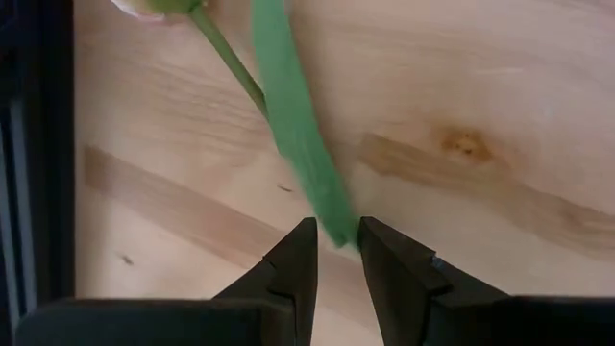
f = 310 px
> Could you estimate how far the thin green stem is from the camera? Report lengths in mm. Just the number. If something is missing from the image, reply "unknown".
109
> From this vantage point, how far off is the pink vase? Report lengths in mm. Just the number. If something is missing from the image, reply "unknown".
unknown
